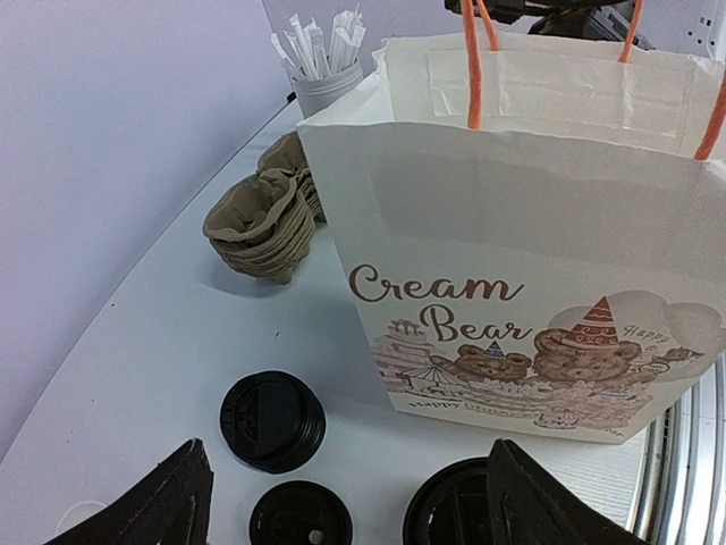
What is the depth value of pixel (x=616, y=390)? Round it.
0.19 meters
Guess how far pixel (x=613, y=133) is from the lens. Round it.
0.18 meters
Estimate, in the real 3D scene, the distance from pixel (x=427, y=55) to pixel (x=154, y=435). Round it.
0.43 meters
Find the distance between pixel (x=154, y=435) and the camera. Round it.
0.36 meters
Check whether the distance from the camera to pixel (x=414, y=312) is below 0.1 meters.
no
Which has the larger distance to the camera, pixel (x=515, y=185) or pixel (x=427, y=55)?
pixel (x=427, y=55)
